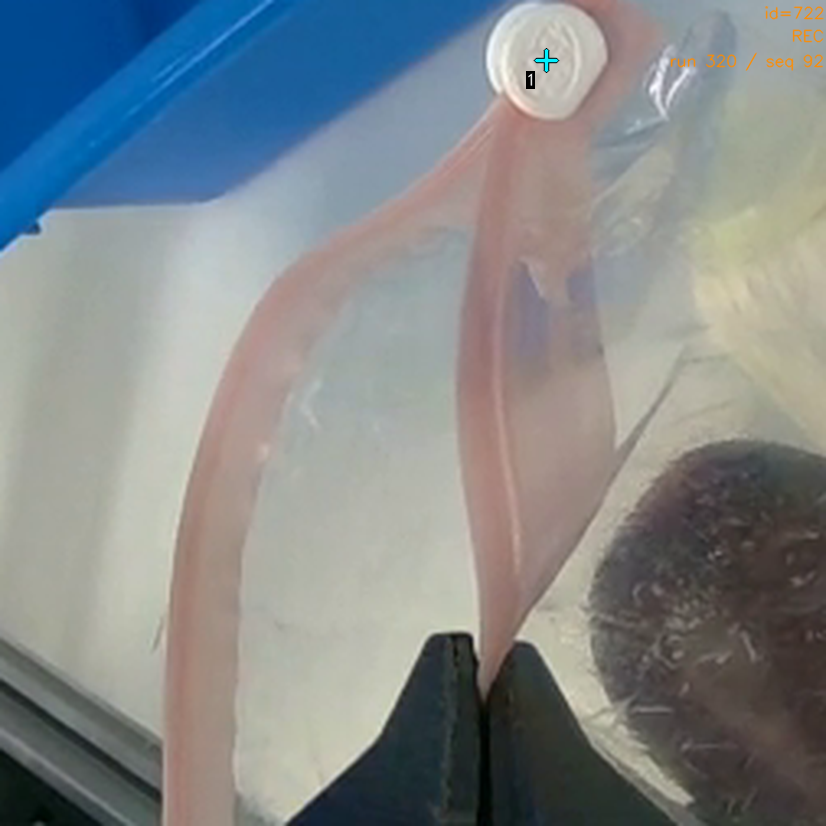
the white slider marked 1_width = 16 mm
